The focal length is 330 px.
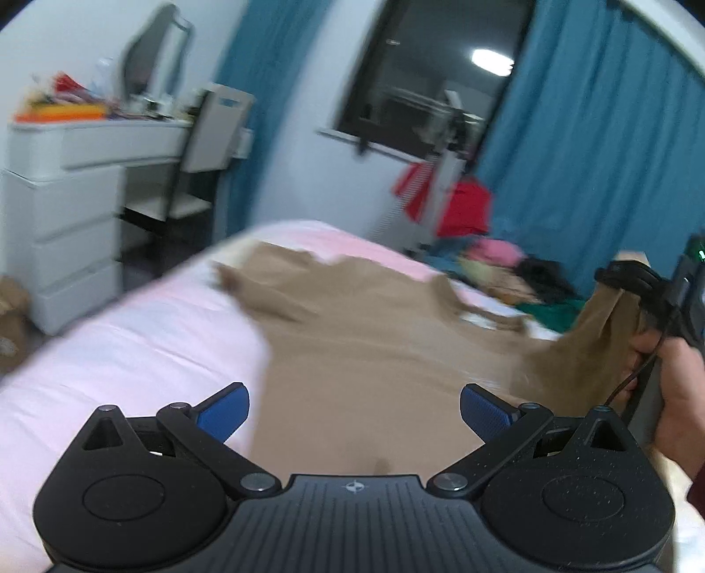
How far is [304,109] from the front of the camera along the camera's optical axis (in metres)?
1.654

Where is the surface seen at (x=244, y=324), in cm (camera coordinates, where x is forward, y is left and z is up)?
(31.8, 11.3, -2.1)

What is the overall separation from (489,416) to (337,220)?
1.816m

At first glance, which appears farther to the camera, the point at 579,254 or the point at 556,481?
the point at 579,254

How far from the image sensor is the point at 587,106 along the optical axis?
1140mm

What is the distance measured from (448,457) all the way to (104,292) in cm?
122.6

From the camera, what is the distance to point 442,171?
3.346 feet

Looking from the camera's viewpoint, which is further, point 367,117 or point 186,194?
point 367,117

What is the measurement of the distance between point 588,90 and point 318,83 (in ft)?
5.048

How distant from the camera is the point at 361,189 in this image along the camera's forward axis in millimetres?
1736

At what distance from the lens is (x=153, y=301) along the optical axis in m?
0.291

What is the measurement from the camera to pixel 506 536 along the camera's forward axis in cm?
4.3

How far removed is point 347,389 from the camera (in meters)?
0.281

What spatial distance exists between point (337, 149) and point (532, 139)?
41.66 inches

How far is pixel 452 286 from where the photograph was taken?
486 mm

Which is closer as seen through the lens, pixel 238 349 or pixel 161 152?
pixel 238 349

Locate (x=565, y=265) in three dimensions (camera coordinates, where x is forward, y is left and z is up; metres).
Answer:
(1.542, -1.179, 0.216)

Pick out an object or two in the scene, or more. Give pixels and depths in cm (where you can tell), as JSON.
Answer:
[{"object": "white dresser", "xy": [66, 199]}, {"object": "red garment", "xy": [458, 207], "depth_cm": 125.5}, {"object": "tan T-shirt", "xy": [375, 344], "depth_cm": 34.8}, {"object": "chair", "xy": [212, 146], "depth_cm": 113.3}]
